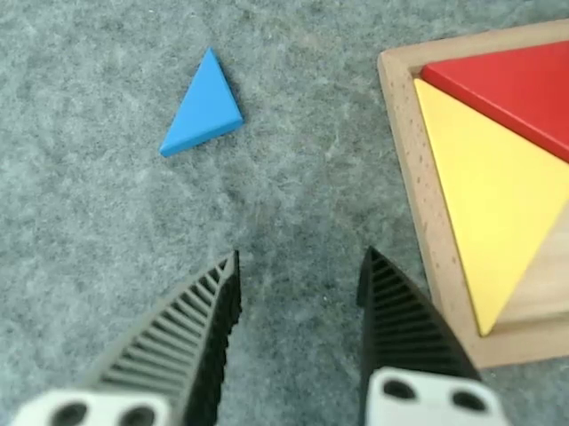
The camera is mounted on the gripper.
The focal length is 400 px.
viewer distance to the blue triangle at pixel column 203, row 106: 15.3 cm
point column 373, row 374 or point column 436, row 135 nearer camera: point column 373, row 374
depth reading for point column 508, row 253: 13.3 cm
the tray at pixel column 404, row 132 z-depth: 14.5 cm
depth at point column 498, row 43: 14.8 cm
